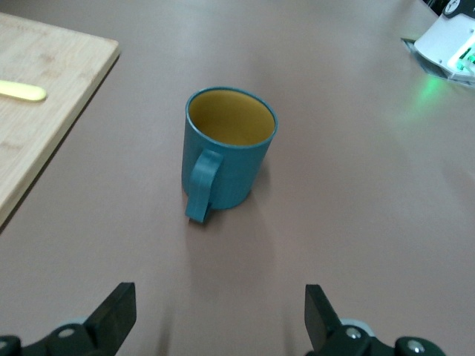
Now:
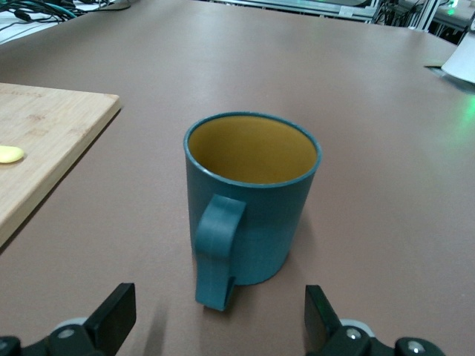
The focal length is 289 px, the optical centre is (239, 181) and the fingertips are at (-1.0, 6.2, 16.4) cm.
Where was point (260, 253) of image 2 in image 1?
[230, 189]
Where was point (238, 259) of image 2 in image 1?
[215, 191]
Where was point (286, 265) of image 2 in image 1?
[247, 199]
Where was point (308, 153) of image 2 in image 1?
[269, 124]
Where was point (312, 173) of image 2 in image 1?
[270, 140]
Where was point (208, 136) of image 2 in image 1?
[202, 104]
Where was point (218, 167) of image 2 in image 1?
[207, 128]
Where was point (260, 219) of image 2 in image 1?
[232, 167]
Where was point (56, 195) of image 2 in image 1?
[72, 136]
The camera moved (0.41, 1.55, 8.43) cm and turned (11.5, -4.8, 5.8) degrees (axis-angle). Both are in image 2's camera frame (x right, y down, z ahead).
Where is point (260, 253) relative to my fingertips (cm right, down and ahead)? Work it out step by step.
Same point in image 1: (230, 189)
Lens distortion: small
With the camera's turn undone = (230, 189) rotated by (-11.5, 4.8, -5.8) degrees = (258, 248)
Parallax in y = 248 - 253 = -5 px, too small to triangulate
Estimated depth ~ 17.5 cm
Right of the camera = (x - centre x) * depth / focal length = (260 - 239) * 17.5 / 289 = 1.3 cm
Down from the camera = (y - centre y) * depth / focal length = (253 - 181) * 17.5 / 289 = 4.4 cm
Offset = (right, down, depth) - fingertips = (1.3, 4.4, 17.5) - (-1.0, 6.2, 16.4) = (2.3, -1.8, 1.1) cm
Is that point where the fingertips would close? maybe
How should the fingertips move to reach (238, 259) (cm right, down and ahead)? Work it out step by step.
Same point in image 1: (215, 191)
Lens distortion: small
With the camera's turn undone = (215, 191) rotated by (-11.5, 4.8, -5.8) degrees = (243, 251)
Parallax in y = 251 - 259 = -8 px, too small to triangulate
Estimated depth ~ 17.5 cm
Right of the camera = (x - centre x) * depth / focal length = (238 - 239) * 17.5 / 289 = -0.1 cm
Down from the camera = (y - centre y) * depth / focal length = (259 - 181) * 17.5 / 289 = 4.7 cm
Offset = (right, down, depth) - fingertips = (-0.1, 4.7, 17.5) - (-1.0, 6.2, 16.4) = (0.9, -1.5, 1.1) cm
Is that point where the fingertips would close? maybe
